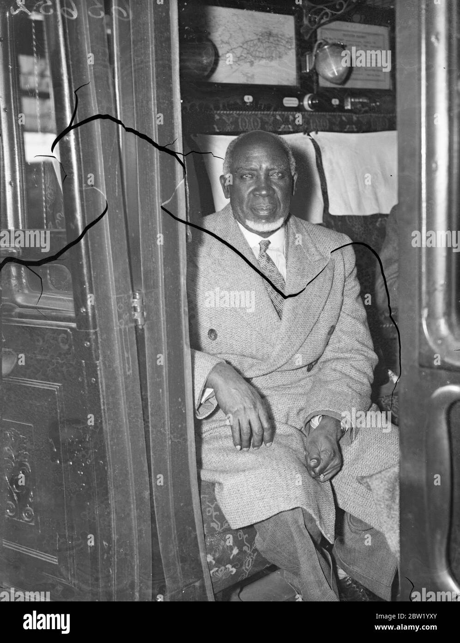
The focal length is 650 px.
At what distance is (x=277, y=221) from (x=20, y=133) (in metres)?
0.64

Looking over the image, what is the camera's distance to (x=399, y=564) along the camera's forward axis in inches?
62.1

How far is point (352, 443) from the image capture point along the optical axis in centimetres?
163

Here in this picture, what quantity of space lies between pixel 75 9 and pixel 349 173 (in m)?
0.77

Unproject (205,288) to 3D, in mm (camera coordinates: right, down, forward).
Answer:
(-59, -79, 1564)

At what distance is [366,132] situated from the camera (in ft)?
5.58

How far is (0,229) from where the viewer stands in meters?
1.58

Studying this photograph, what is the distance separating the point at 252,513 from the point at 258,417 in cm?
24

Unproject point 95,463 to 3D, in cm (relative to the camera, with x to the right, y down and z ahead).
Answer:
(-32, 34, 156)

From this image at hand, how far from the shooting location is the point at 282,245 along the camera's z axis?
160 centimetres

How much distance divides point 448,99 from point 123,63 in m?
0.73

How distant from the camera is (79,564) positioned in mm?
1601

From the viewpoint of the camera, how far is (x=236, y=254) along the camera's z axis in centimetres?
156

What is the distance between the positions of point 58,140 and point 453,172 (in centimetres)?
89

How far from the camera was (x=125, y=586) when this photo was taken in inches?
61.9

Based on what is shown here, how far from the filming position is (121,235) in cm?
151

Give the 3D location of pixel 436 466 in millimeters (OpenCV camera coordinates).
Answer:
(480, 335, 1503)

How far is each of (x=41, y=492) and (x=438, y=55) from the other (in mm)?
1395
